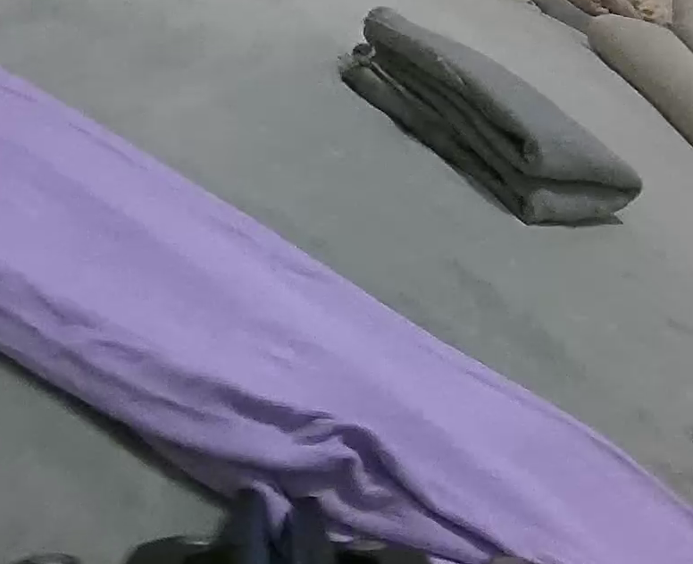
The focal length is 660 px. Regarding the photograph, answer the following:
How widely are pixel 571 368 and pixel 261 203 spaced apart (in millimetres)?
152

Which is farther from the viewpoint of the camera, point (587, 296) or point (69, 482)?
point (587, 296)

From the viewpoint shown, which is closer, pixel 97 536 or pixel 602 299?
pixel 97 536

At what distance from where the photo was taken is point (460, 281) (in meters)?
0.296

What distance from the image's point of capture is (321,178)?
0.314 metres

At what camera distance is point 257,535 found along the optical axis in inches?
4.07

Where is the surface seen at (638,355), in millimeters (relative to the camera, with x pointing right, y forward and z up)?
(154, 325, -35)

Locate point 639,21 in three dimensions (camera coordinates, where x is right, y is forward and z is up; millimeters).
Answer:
(717, 1412, 636)

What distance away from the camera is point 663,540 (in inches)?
7.70

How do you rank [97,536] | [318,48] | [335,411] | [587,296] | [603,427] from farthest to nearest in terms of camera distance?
[318,48]
[587,296]
[603,427]
[335,411]
[97,536]

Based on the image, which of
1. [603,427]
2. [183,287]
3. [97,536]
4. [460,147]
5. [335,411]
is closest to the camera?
[97,536]

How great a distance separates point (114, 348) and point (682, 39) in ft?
5.127

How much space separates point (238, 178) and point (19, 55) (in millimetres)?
135

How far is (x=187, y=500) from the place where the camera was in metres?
0.146

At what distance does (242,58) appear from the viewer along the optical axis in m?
0.399

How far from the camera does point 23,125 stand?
0.233 m

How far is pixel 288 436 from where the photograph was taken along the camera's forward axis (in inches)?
6.02

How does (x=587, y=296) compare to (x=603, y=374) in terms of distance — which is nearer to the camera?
(x=603, y=374)

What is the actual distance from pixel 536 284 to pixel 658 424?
0.304 feet

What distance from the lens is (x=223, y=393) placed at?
0.508 feet

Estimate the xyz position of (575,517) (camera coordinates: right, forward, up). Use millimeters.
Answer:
(68, 176, -66)

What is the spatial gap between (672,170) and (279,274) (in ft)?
2.380

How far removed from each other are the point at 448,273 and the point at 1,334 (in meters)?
0.196
